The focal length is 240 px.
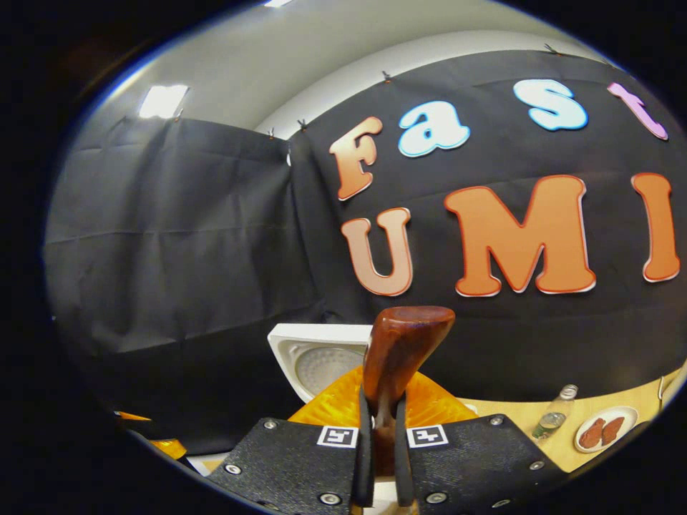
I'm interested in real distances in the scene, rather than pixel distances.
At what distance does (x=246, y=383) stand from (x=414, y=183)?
1017 mm

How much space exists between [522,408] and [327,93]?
2252mm

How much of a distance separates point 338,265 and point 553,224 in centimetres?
72.5

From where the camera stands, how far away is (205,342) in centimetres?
68.1

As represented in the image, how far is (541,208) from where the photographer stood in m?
0.355

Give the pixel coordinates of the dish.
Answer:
(603, 429)

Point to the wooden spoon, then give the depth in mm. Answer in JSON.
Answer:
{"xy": [399, 350], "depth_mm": 78}

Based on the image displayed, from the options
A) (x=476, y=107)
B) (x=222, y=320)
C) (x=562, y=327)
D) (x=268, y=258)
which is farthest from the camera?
(x=268, y=258)

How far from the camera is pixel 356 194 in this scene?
2.570 feet

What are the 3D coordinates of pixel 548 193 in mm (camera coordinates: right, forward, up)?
(439, 336, 168)

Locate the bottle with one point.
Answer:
[553,415]

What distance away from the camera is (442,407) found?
7.9 centimetres

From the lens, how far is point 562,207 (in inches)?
12.36

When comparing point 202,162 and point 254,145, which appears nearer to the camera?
point 202,162

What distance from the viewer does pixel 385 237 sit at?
69.6 centimetres

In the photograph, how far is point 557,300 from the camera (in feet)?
1.097

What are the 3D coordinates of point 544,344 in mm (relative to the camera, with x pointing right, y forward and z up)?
(465, 349, -237)

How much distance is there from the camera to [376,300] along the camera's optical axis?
747mm

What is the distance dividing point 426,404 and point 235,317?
83.7 cm

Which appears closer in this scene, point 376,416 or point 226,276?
point 376,416
